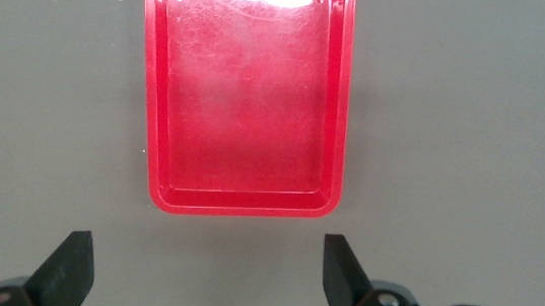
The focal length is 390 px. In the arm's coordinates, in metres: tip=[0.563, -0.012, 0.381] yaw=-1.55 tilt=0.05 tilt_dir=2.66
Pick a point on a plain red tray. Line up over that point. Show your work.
Plain red tray: pixel (250, 43)
Spot straight below the gripper: (233, 99)
Gap right in the image ≈ 0.023 m
Gap up in the image ≈ 0.077 m
Image right, in the arm's axes = (cos(yaw), sin(yaw)) = (cos(-1.55), sin(-1.55)) = (0.021, -1.000)
Image up, in the arm's axes = (-sin(yaw), cos(yaw)) = (1.000, 0.021)
Move = gap right * image right + gap up * image up = 0.023 * (0.021, -1.000) + 0.077 * (1.000, 0.021) = (0.077, -0.021) m
Target = tip + move = (0.563, -0.012) + (0.077, -0.021) = (0.640, -0.033) m
Length of the move = sqrt(0.077^2 + (-0.021)^2) = 0.080 m
Lined up before moving (within 0.02 m)? 0.080 >= 0.02, so no
